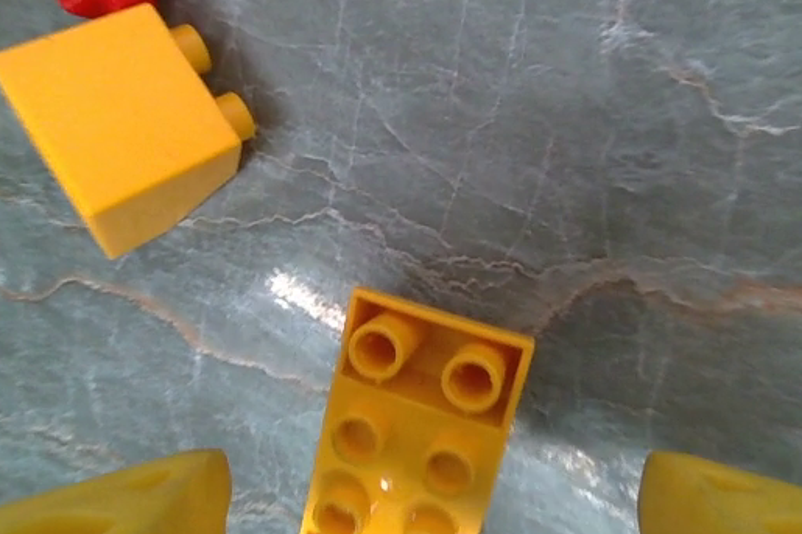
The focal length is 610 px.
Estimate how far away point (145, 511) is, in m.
0.070
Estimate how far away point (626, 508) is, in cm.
11.6
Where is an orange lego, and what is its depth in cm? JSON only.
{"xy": [119, 111], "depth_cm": 10.4}
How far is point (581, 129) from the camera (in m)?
0.107
